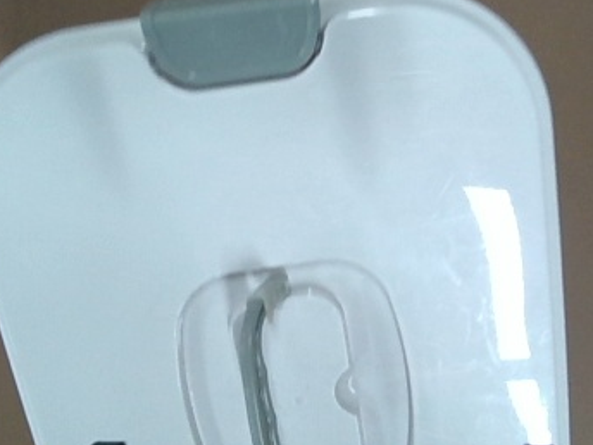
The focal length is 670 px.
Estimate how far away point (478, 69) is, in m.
0.256
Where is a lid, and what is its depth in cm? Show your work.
Pixel: (283, 280)
Opposite edges: (1, 329), (560, 301)
Size in pixels = sqrt((560 - 1)^2 + (329 - 301)^2) = 560 px
Physical size: about 23.5 cm
Depth = focal length * physical size / size in pixels = 670 * 23.5 / 560 = 28.1 cm
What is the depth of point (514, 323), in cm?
28.9
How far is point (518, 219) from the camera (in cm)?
27.5
